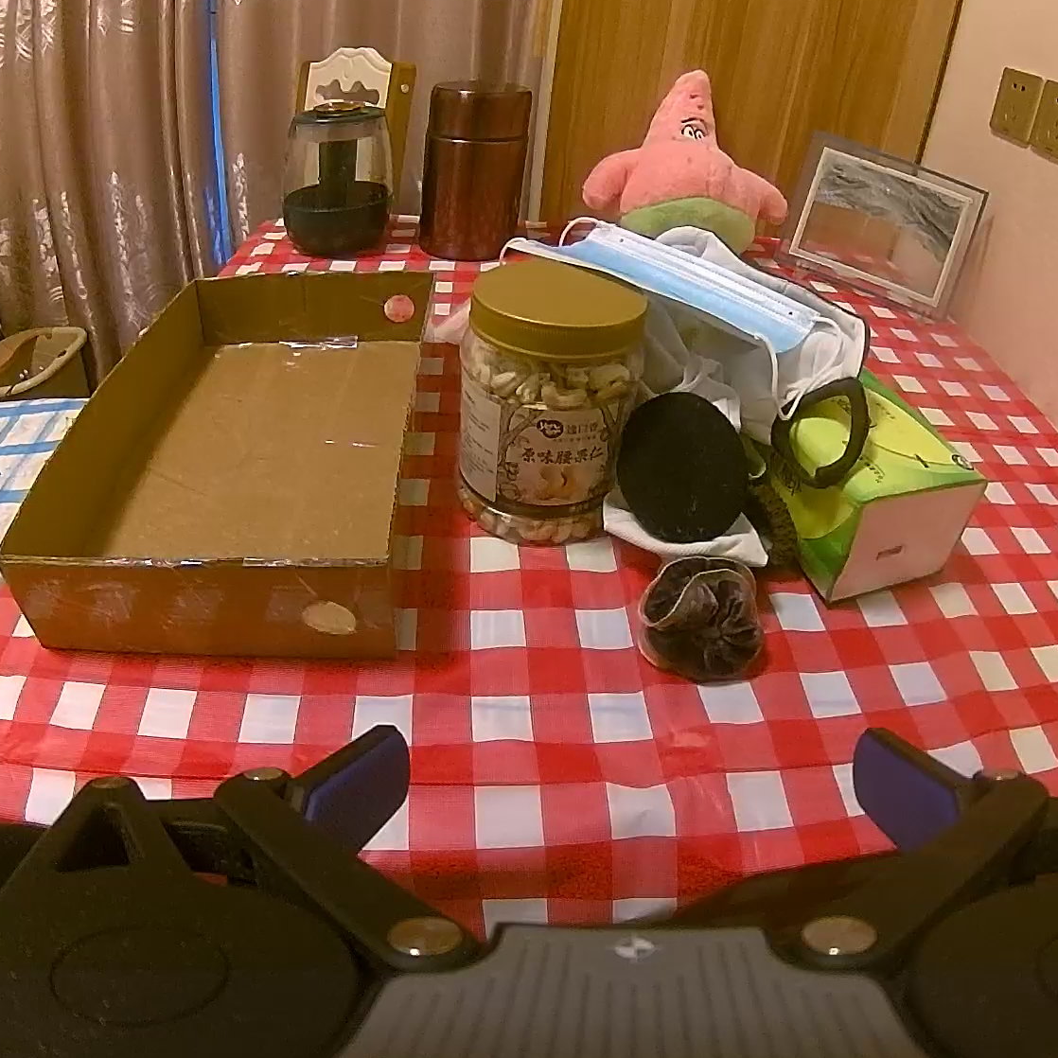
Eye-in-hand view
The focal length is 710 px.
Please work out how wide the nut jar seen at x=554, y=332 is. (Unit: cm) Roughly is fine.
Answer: 9
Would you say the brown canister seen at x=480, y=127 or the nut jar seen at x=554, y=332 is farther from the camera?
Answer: brown canister
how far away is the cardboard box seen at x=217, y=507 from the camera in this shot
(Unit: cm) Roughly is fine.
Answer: 38
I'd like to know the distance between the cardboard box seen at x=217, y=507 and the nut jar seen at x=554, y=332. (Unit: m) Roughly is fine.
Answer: 0.24
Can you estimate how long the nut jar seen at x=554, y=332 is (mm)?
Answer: 157
